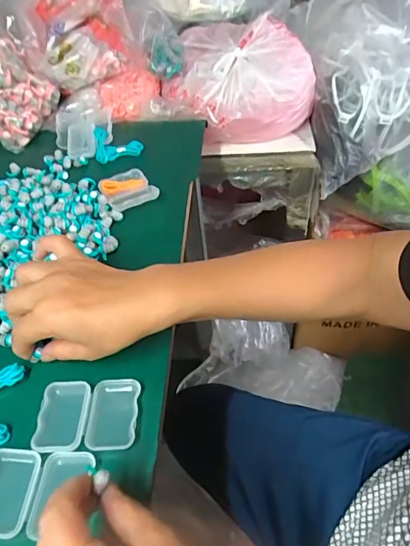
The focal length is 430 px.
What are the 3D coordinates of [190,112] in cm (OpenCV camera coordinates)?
(-2.2, -24.2, 65.4)

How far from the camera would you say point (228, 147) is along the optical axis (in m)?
0.72

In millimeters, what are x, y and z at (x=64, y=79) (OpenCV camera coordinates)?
(-201, -277, 626)

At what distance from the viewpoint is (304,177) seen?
0.72 metres

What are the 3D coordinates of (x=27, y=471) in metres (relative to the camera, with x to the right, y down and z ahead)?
(-0.127, 0.143, 0.307)

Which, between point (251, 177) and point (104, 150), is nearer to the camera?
point (104, 150)

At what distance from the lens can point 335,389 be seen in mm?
1102

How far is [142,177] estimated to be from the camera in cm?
52.8

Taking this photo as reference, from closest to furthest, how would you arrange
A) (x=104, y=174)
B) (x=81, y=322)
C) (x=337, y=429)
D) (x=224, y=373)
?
(x=81, y=322) → (x=337, y=429) → (x=104, y=174) → (x=224, y=373)

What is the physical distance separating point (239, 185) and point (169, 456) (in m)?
0.45

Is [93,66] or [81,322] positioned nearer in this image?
[81,322]

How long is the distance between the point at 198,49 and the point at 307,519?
26.39 inches

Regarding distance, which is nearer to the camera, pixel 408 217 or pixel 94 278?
pixel 94 278

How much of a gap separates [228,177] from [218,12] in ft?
1.20

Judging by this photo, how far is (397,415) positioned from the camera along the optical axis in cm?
104.1

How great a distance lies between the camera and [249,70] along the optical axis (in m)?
0.65

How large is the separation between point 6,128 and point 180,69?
281 millimetres

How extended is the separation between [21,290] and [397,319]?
1.002 feet

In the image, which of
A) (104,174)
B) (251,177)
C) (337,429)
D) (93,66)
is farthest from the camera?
(251,177)

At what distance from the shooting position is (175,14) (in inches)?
32.27

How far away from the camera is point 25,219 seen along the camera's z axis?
46.9 cm

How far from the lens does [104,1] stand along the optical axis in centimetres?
62.5

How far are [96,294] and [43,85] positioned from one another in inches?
17.23
